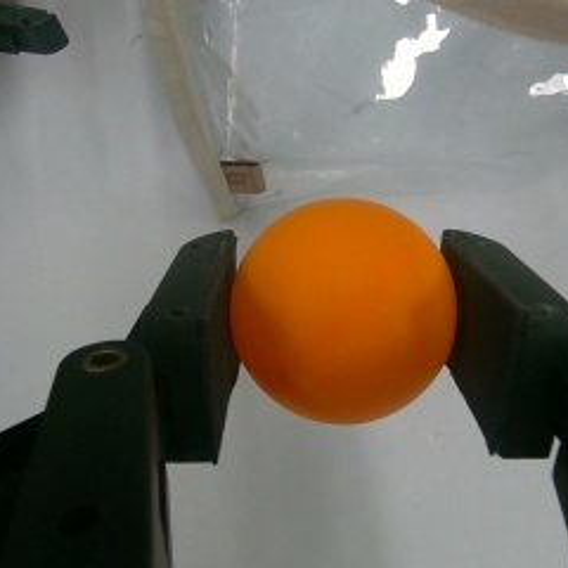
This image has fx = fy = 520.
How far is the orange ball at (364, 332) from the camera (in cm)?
9.5
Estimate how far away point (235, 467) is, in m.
0.266
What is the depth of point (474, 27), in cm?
27.2
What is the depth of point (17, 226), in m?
0.299
